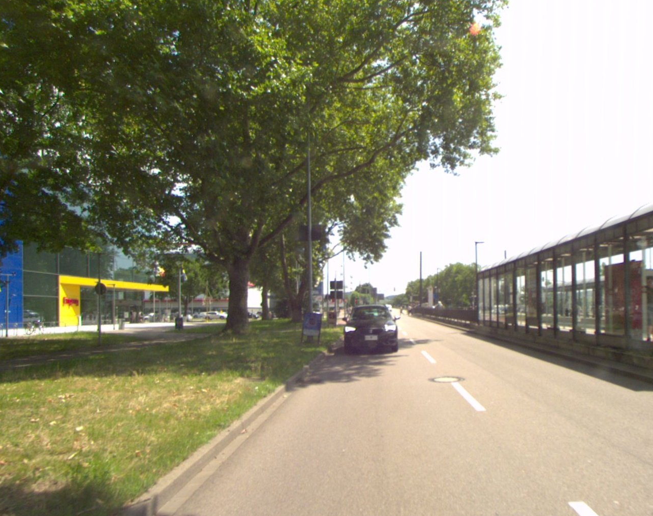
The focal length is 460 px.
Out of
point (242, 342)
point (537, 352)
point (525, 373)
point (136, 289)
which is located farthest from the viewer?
point (136, 289)

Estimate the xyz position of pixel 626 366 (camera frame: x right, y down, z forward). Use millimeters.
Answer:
(6339, 2266, 8939)

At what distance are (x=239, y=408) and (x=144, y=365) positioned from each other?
5895mm

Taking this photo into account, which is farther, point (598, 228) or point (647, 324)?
point (598, 228)

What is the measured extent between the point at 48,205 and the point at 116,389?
25189mm

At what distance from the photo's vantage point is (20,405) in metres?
7.44

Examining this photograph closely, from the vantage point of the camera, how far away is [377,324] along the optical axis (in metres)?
16.2

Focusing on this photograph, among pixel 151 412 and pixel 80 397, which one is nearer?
pixel 151 412

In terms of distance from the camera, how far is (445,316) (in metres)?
36.5

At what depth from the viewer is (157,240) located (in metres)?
30.5

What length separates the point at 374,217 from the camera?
42622 millimetres

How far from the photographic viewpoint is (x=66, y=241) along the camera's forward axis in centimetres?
3119

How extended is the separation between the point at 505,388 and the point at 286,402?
4.11 m

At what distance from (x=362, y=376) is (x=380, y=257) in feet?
101

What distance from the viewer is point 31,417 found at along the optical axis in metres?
6.61

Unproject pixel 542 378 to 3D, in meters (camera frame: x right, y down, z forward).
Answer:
(4.58, 2.53, 9.09)

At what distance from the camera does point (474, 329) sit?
2437cm

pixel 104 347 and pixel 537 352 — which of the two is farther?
pixel 104 347

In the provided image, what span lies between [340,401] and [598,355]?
21.5ft

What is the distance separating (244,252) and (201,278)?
188 feet

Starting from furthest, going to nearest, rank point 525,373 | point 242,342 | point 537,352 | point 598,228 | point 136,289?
point 136,289
point 242,342
point 537,352
point 598,228
point 525,373

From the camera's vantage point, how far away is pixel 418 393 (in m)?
8.21

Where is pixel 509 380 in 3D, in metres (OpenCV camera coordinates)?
(3.82, 2.52, 8.97)
